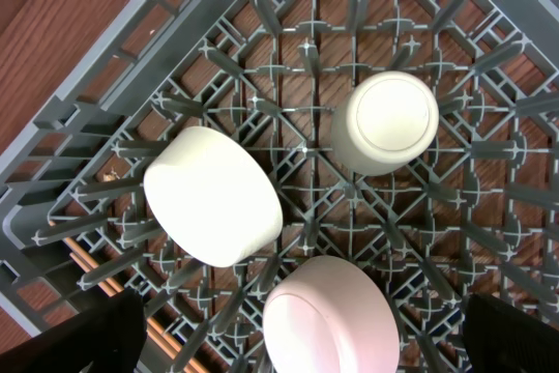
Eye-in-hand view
### For the grey dish rack at column 387, row 232, the stationary target, which direction must the white cup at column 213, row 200 be moved horizontally in the image?
right

### Would the gripper fingertips undershoot the grey dish rack at column 387, row 232 given a forward move of 30 cm?
no

